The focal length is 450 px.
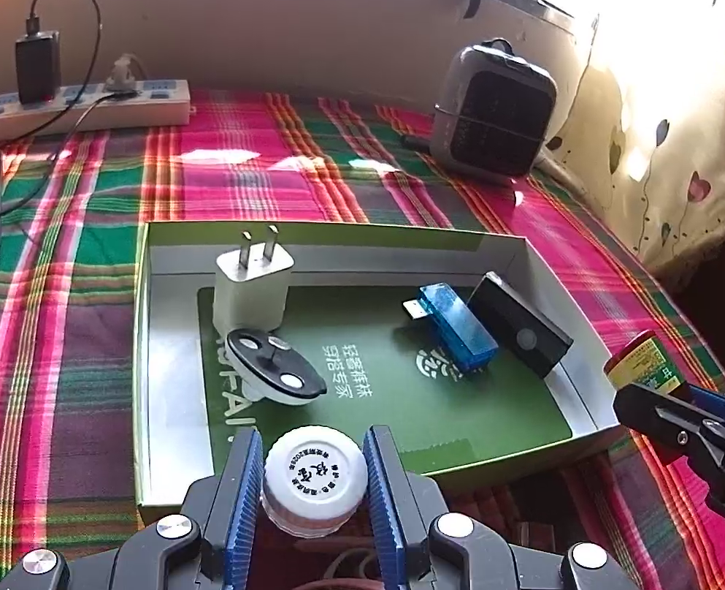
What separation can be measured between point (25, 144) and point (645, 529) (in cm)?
53.7

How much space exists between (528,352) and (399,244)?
99 millimetres

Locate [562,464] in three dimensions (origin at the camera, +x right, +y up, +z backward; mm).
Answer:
(105, -84, -203)

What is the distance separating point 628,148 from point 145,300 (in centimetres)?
66.4

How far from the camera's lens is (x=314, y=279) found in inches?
9.97

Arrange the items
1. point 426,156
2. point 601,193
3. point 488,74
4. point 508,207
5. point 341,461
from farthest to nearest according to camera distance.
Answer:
1. point 601,193
2. point 426,156
3. point 508,207
4. point 488,74
5. point 341,461

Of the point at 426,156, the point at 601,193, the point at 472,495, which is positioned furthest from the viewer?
the point at 601,193

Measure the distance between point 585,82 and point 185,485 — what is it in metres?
0.70

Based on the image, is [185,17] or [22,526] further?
[185,17]

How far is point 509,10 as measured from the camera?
1.724 feet

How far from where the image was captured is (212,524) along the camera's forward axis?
0.238 ft

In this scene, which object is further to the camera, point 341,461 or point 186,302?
point 186,302

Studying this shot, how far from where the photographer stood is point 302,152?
387mm

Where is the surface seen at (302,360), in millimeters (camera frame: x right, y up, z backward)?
(-26, -29, -197)

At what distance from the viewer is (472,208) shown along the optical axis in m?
0.39

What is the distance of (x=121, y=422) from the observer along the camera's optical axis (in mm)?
160

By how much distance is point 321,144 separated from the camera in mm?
411

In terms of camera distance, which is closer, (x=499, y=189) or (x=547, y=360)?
(x=547, y=360)

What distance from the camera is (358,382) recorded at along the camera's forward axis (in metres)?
0.21

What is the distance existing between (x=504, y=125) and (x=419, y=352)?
0.932 feet

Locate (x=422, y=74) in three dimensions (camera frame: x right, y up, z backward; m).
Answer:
(0.088, 0.300, -0.562)

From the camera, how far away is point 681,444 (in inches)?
5.39

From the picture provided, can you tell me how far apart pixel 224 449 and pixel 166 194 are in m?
0.19
